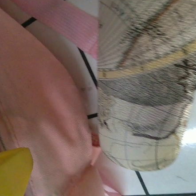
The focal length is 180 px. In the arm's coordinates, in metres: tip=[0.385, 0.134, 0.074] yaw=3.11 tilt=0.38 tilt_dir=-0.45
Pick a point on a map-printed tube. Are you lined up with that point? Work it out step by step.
Map-printed tube: at (149, 72)
Spot straight below the gripper: (130, 131)
Error right in the picture ≈ 0.012 m
Error up in the picture ≈ 0.041 m
Picture right, in the arm's axes = (cos(yaw), sin(yaw)) = (cos(3.11), sin(3.11)) = (-1.000, 0.032)
Picture up, in the arm's axes = (-sin(yaw), cos(yaw)) = (-0.032, -1.000)
Move = error right × picture right + error up × picture up = 0.012 × (-1.000, 0.032) + 0.041 × (-0.032, -1.000) = (-0.013, -0.041) m
Goal = tip + move = (0.385, 0.134) + (-0.013, -0.041) = (0.372, 0.093) m
Distance to move = √((-0.013)² + (-0.041)²) = 0.043 m
Lined up (within 0.02 m)? 0.043 ≥ 0.02, so no
